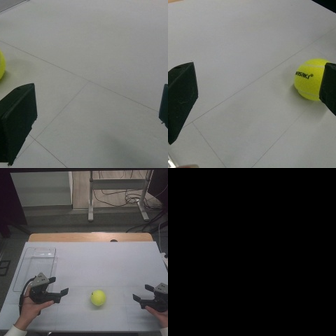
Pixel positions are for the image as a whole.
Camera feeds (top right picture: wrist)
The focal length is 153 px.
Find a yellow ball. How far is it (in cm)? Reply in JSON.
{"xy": [310, 80], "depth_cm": 21.8}
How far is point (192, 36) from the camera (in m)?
0.307
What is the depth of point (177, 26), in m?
0.318
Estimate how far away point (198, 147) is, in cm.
18.2
